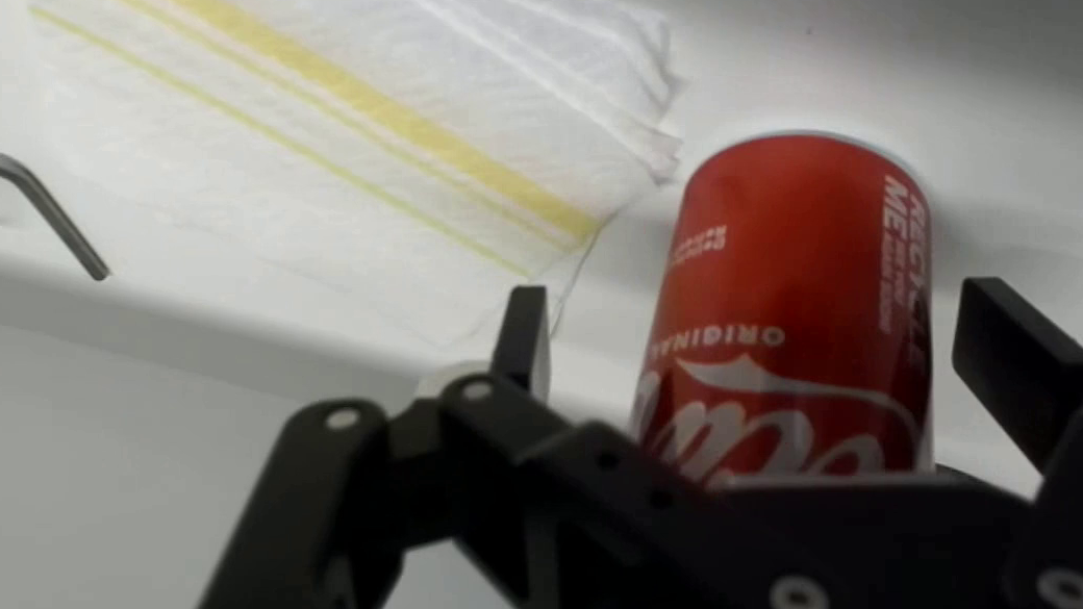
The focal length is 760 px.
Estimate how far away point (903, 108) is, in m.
0.15
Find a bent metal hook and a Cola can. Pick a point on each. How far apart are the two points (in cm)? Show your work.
Bent metal hook: at (29, 194), depth ~ 26.9 cm
Cola can: at (794, 264), depth ~ 14.3 cm
Difference across the image ~ 24.0 cm
Depth difference = 26.9 - 14.3 = 12.6 cm
Distance = sqrt(difference across the image**2 + depth difference**2) = sqrt(24.0**2 + 12.6**2) = 27.1 cm
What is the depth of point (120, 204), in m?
0.27
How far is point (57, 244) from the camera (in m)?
0.30
